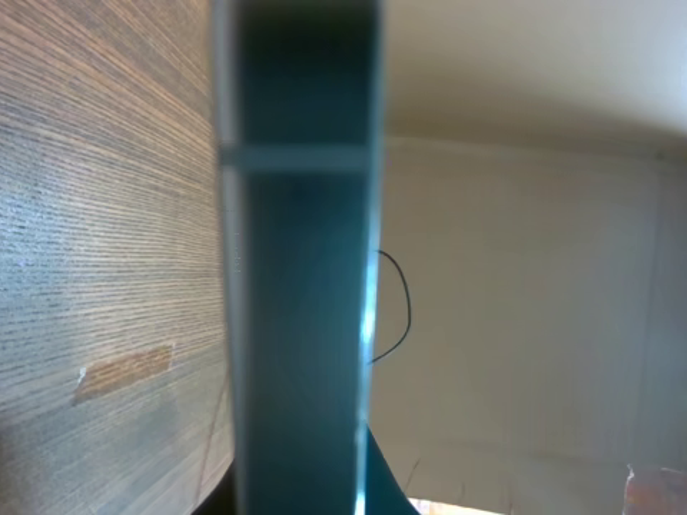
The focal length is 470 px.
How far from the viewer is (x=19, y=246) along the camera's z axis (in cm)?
15.6

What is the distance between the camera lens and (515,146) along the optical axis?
993mm

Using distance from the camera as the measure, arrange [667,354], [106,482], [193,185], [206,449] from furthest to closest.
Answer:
[667,354] > [206,449] > [193,185] > [106,482]

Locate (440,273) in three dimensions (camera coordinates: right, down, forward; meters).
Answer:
(0.202, 0.035, 0.992)

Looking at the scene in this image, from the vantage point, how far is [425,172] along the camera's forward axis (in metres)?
1.010

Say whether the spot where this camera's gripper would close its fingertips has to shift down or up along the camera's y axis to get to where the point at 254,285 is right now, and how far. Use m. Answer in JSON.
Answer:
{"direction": "up", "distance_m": 0.031}

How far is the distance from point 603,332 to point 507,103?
0.504 meters

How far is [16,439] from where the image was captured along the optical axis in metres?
0.165

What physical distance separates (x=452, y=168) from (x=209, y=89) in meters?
0.789

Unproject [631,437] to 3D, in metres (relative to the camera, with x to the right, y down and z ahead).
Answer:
(0.578, 0.361, 0.957)

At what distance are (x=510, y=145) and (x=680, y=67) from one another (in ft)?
1.195

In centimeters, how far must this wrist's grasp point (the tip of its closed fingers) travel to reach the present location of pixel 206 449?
31.3

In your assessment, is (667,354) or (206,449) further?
(667,354)

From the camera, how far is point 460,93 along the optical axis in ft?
2.576

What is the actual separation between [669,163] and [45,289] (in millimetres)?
1118

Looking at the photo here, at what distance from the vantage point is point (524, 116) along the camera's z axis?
33.82 inches

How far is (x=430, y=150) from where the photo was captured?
101.1 centimetres

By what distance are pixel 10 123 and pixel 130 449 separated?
183 millimetres

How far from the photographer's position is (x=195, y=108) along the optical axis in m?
0.273

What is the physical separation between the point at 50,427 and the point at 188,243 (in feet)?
0.432

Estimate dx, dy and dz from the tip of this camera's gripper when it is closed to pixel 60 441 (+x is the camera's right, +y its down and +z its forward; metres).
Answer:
(-0.114, 0.045, 0.095)

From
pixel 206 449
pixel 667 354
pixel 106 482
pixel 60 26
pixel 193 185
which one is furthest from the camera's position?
pixel 667 354

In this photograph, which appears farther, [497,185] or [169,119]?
[497,185]

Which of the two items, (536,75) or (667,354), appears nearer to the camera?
(536,75)

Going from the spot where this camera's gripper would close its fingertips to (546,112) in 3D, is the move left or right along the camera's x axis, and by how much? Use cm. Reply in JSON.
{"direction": "right", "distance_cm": 36.0}

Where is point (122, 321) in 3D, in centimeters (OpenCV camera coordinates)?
(-11.0, 3.2, 22.5)

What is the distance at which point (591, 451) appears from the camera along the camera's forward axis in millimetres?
962
